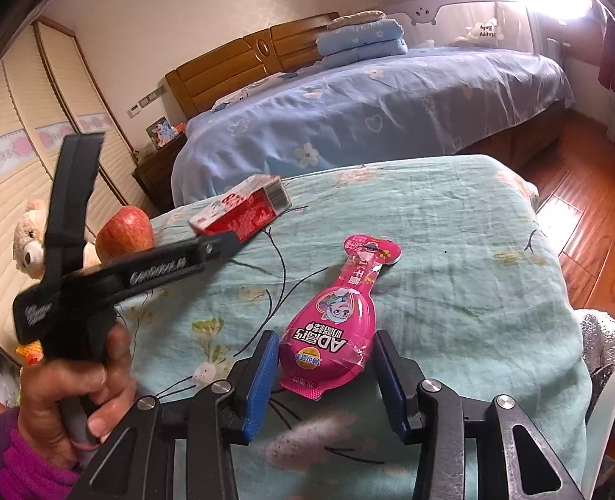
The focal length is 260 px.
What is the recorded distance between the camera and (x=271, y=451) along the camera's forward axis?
94 millimetres

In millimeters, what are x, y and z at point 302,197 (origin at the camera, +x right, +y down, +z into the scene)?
(-5, -50, 244)

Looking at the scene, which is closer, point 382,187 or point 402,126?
point 382,187

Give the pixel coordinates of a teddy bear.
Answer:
(29, 245)

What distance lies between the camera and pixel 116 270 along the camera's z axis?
10.0 centimetres

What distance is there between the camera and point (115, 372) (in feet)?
0.387

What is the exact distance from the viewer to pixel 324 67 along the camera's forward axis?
4.516ft

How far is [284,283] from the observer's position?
174 millimetres

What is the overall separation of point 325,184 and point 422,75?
0.454 m

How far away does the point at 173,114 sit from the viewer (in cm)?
187.9

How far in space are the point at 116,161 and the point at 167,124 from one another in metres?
0.535

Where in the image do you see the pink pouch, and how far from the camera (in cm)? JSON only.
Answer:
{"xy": [332, 339], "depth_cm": 10.7}

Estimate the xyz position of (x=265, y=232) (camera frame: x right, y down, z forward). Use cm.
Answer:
(-3.7, -1.5, 22.7)

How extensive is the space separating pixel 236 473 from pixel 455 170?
0.867 feet

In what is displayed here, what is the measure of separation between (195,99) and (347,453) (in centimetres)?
244.7

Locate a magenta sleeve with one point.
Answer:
(29, 479)

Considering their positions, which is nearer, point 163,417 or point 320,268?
point 163,417

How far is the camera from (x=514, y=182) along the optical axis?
16.1cm

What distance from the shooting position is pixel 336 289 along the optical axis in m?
0.129

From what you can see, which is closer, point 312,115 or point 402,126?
point 312,115
